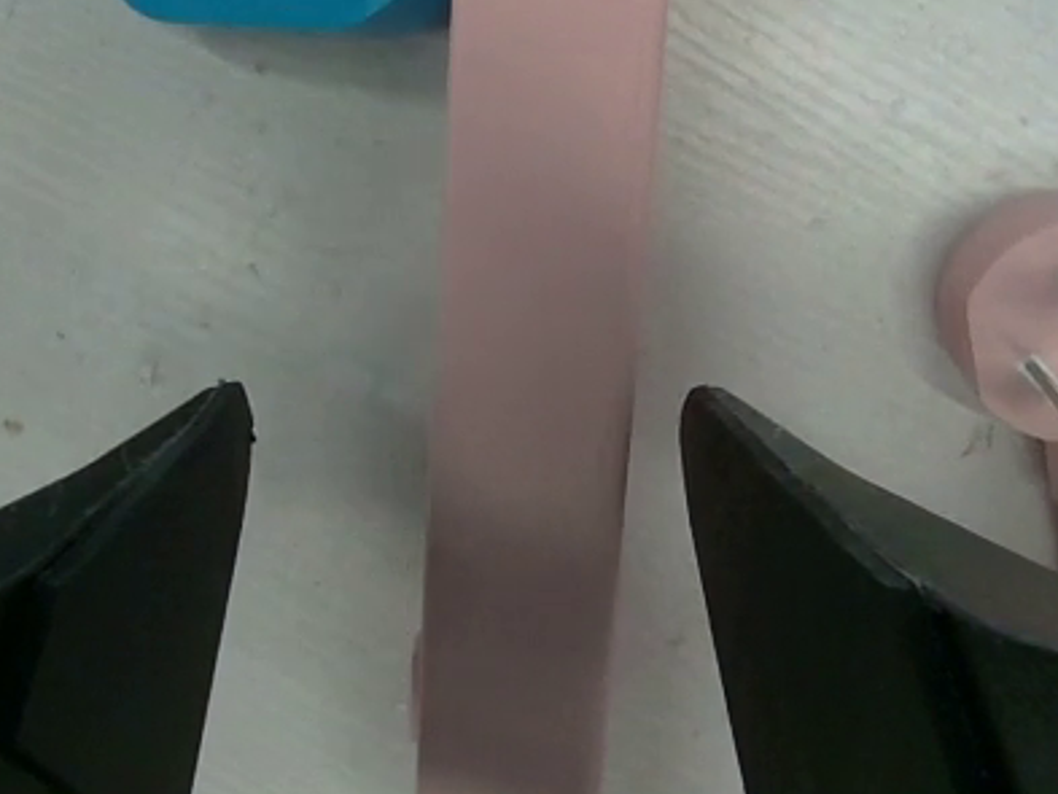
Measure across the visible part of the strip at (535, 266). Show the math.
True span ~ 2.5 cm
Endpoints: (446, 261), (642, 274)
Apparent span = sqrt((642 - 446)**2 + (274 - 261)**2) = 196 px
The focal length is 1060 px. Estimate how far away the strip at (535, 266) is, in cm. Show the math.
Depth = focal length * true span / apparent span = 1060 * 2.5 / 196 = 13.5 cm
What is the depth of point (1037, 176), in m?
0.17
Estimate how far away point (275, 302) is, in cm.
18.5
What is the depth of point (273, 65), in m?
0.18
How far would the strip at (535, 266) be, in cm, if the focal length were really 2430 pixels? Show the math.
Depth = focal length * true span / apparent span = 2430 * 2.5 / 196 = 31.0 cm
